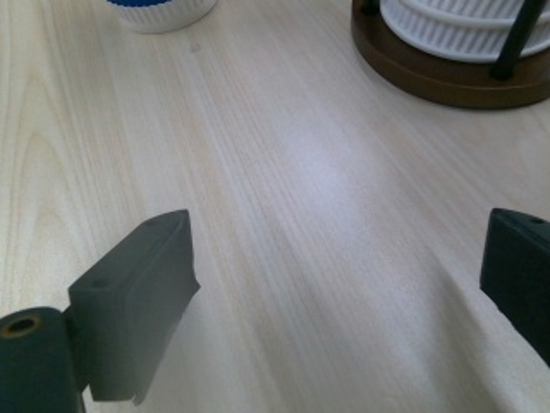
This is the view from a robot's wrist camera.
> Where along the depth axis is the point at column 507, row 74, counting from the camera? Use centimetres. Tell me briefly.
Close to 13 centimetres.
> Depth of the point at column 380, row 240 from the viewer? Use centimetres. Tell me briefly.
12 centimetres from the camera.
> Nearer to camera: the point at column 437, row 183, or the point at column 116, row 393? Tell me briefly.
The point at column 116, row 393 is nearer the lens.
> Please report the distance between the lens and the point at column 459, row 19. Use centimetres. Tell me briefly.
Estimated at 13 centimetres.
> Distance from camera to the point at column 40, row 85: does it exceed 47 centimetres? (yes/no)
No.
